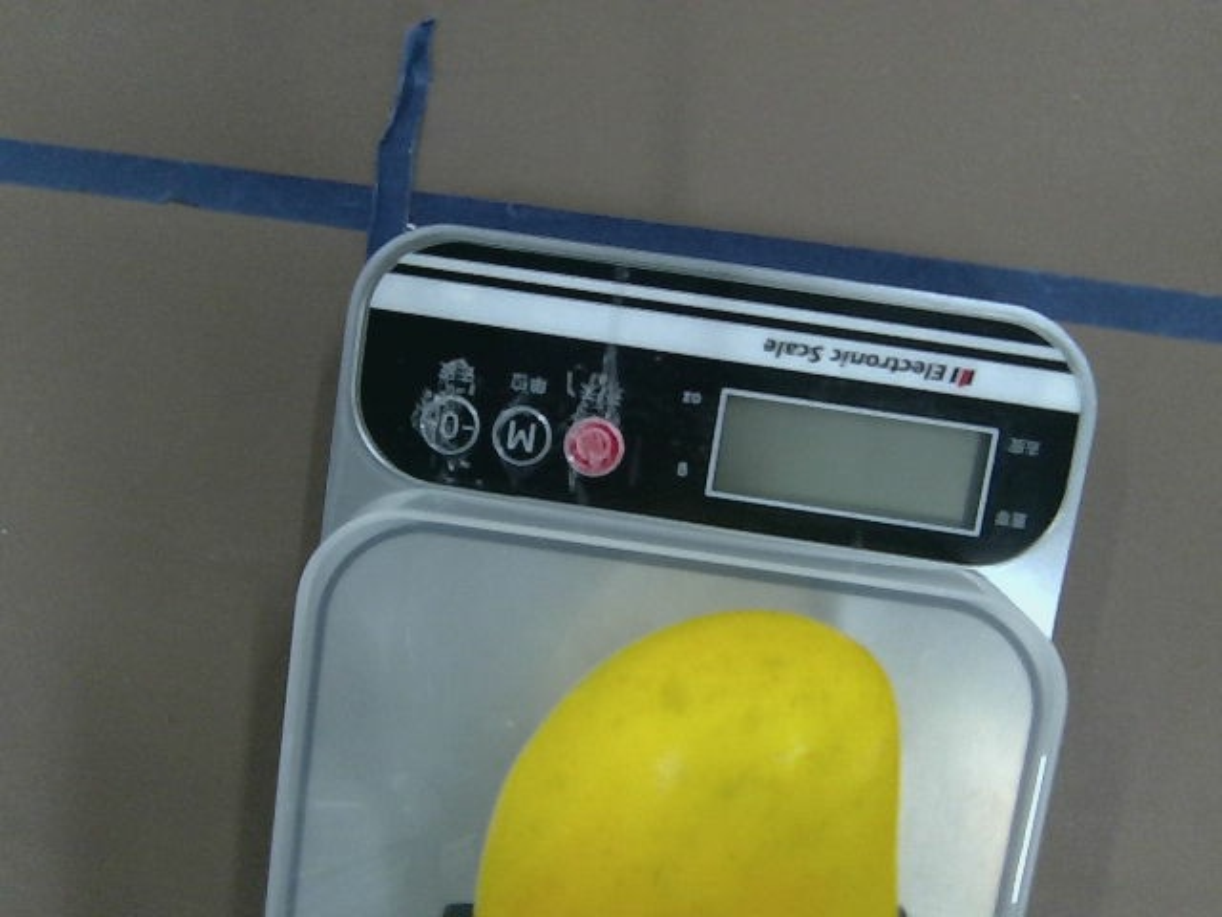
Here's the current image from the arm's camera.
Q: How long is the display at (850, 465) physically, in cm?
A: 5.5 cm
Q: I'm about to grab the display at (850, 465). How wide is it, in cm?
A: 2.1 cm
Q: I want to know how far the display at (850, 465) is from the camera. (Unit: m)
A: 0.176 m
